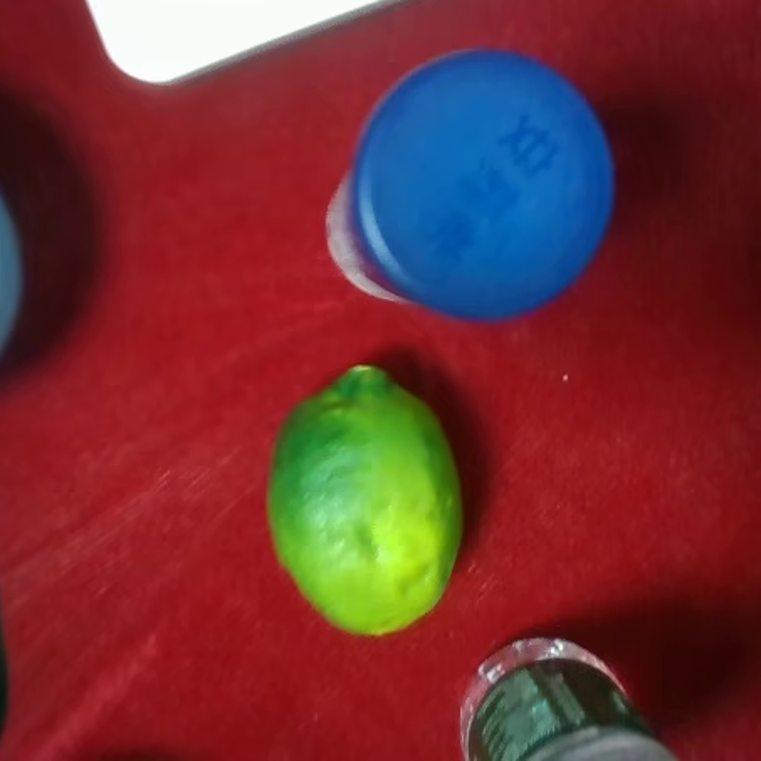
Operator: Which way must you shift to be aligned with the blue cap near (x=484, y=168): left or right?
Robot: right
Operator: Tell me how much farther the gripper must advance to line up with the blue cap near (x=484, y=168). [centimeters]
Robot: 8.0
